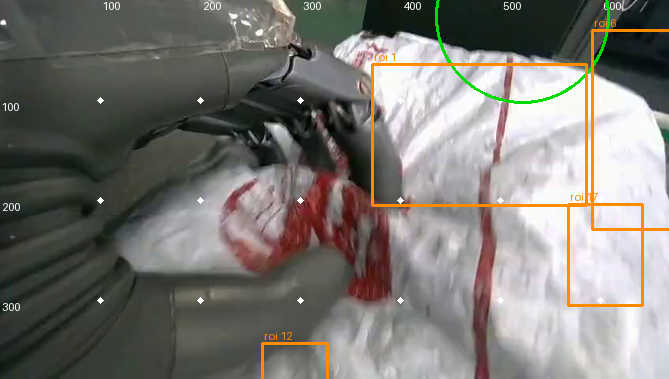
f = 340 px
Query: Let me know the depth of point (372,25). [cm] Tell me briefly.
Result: The depth is 28.4 centimetres.
